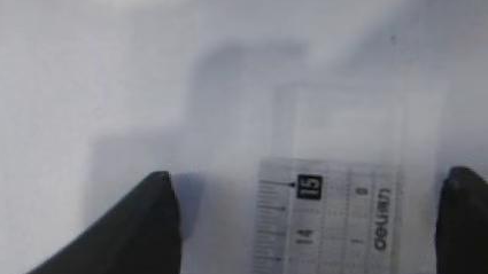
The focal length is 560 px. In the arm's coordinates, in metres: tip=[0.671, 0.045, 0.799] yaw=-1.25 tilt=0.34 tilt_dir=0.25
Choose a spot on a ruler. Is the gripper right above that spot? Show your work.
Ruler: at (326, 250)
Where the gripper would land: (304, 178)
Gap right in the image ≈ 0.005 m
Gap up in the image ≈ -0.015 m
Image right, in the arm's axes = (cos(yaw), sin(yaw)) = (cos(-1.25), sin(-1.25)) = (0.315, -0.949)
Image up, in the arm's axes = (-sin(yaw), cos(yaw)) = (0.949, 0.315)
Move = gap right · image right + gap up · image up = 0.005 · (0.315, -0.949) + (-0.015) · (0.949, 0.315) = (-0.013, -0.009) m
New position = tip + move = (0.671, 0.045) + (-0.013, -0.009) = (0.658, 0.036) m
Distance to move = √((-0.013)² + (-0.009)²) = 0.016 m
Lined up (within 0.02 m)? 0.016 < 0.02, so yes
